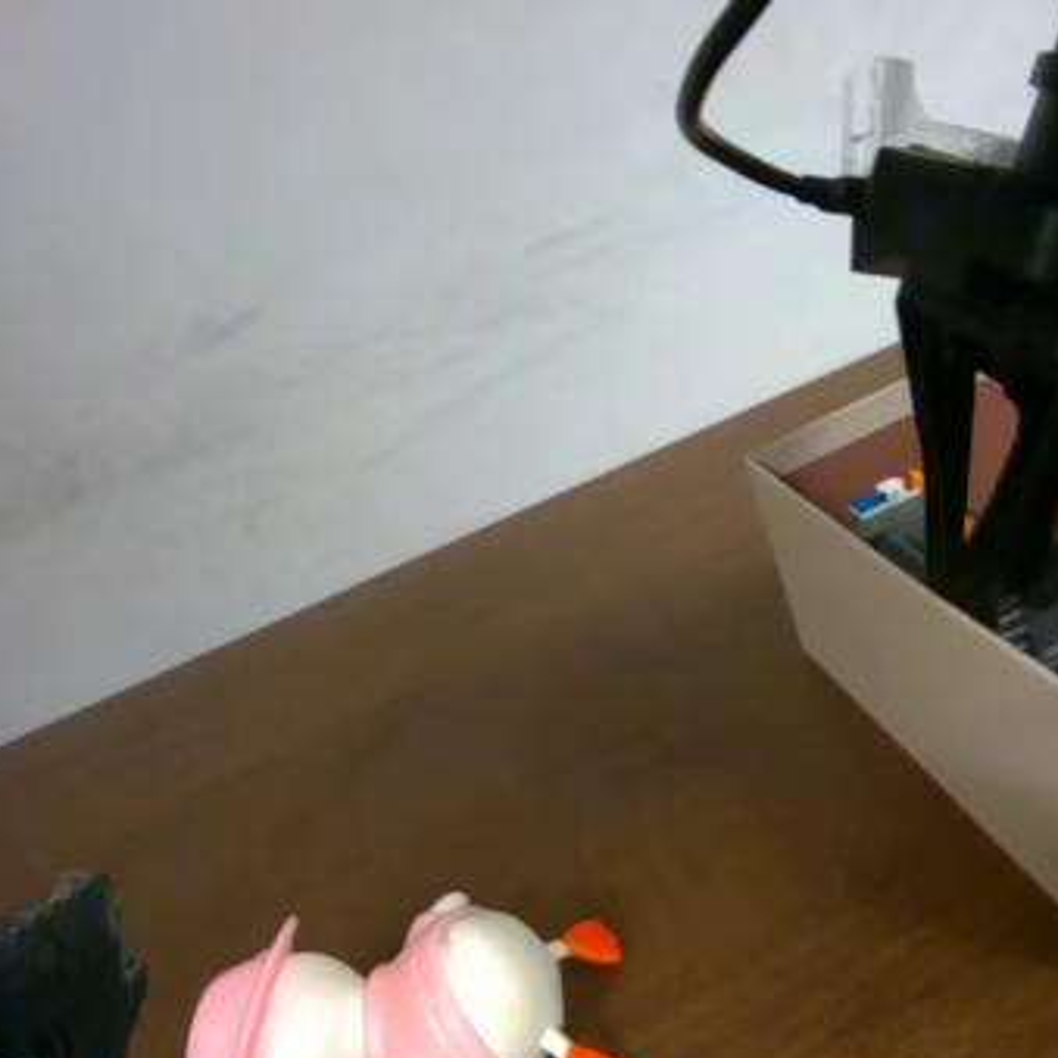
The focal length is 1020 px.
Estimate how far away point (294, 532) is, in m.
0.61
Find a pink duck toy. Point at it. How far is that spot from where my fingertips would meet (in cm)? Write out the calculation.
Where the fingertips would meet: at (619, 924), depth ~ 9.5 cm
Pink duck toy: at (432, 1034), depth ~ 26.9 cm
Forward = object depth - fingertip depth = 26.9 - 9.5 = 17.4 cm
Right of the fingertips ~ -5.2 cm
Down from the fingertips ~ 9.1 cm
Distance = sqrt(forward**2 + right**2 + down**2) = sqrt(17.4**2 + (-5.2)**2 + 9.1**2) = 20.3 cm
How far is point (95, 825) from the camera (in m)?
0.49
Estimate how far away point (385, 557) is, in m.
0.63
